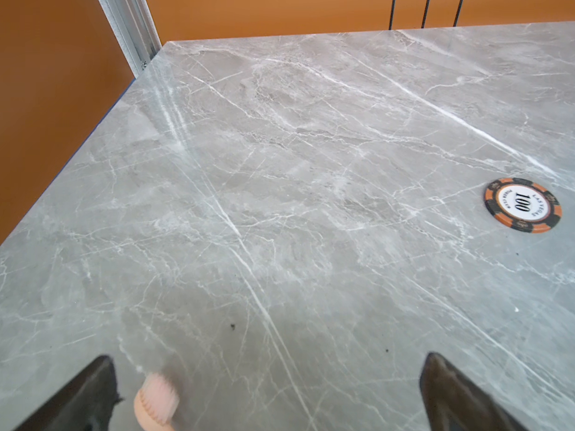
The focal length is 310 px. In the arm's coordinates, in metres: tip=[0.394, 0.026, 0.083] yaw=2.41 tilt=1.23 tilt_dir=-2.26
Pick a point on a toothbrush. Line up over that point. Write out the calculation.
Toothbrush: pixel (156, 401)
Where the gripper would land: (287, 419)
Gap right in the picture ≈ -0.058 m
Gap up in the picture ≈ 0.005 m
Picture right, in the arm's axes = (cos(yaw), sin(yaw)) = (cos(2.41), sin(2.41)) = (-0.744, 0.668)
Picture up, in the arm's axes = (-sin(yaw), cos(yaw)) = (-0.668, -0.744)
Move = gap right · picture right + gap up · picture up = -0.058 · (-0.744, 0.668) + 0.005 · (-0.668, -0.744) = (0.040, -0.042) m
Target = tip + move = (0.394, 0.026) + (0.040, -0.042) = (0.434, -0.016) m
Distance to move = √(0.040² + (-0.042)²) = 0.058 m
Already lined up (within 0.02 m)? 0.058 ≥ 0.02, so no
